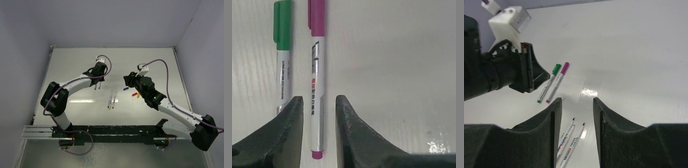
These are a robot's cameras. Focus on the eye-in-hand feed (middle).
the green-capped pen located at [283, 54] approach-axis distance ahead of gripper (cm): 6.2
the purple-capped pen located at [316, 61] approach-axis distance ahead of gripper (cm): 5.9
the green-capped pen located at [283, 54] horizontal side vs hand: left
